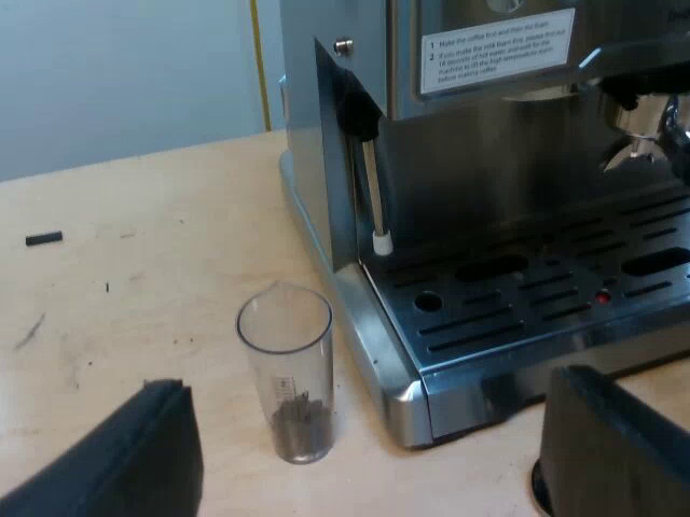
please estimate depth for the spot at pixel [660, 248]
approximately 467 mm

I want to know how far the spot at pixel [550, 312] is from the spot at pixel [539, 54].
approximately 192 mm

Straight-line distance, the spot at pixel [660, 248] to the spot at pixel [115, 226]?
approximately 460 mm

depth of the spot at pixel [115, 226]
approximately 608 mm

